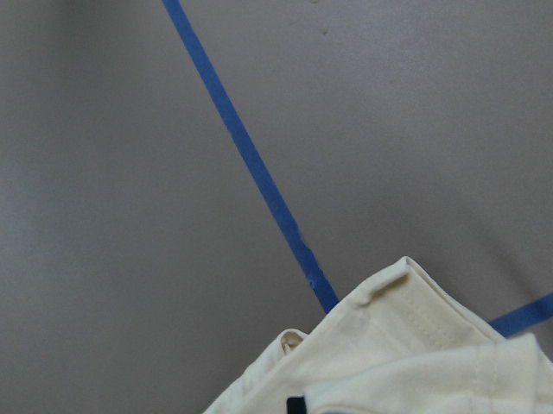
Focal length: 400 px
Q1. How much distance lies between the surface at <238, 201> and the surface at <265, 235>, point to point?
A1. About 1.1in apart.

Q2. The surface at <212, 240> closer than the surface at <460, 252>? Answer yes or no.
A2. No

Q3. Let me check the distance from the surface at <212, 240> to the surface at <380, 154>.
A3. The distance is about 4.3in.

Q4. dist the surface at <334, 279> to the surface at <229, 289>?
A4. Somewhere around 2.5in.

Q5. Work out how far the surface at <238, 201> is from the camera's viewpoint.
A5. The depth is 9.4in.

